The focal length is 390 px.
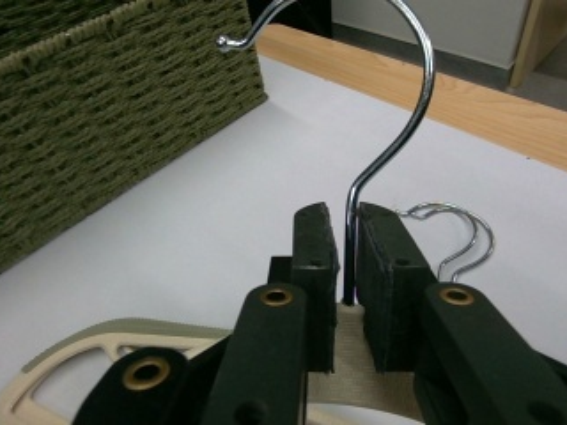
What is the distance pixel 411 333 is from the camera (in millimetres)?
77

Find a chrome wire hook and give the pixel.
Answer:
(411, 123)

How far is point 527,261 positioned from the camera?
0.213 meters

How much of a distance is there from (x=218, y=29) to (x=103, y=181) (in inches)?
5.84

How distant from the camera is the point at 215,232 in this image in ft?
0.898

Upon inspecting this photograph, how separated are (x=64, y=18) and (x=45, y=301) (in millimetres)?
349

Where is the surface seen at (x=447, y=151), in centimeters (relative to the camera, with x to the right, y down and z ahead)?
(12.4, -4.6, 28.2)

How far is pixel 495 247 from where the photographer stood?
22.3cm

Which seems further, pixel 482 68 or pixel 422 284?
pixel 482 68

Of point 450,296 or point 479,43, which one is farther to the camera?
point 479,43

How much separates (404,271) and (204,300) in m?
0.184

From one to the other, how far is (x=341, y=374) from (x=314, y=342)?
1.5 cm

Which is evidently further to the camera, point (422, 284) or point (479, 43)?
point (479, 43)

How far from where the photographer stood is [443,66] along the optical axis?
4.548 feet

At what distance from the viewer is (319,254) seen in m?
0.081

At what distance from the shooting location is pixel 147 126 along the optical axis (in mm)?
305

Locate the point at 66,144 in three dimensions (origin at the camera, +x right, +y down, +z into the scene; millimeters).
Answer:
(-148, -47, 274)

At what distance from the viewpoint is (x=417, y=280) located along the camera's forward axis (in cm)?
7.5
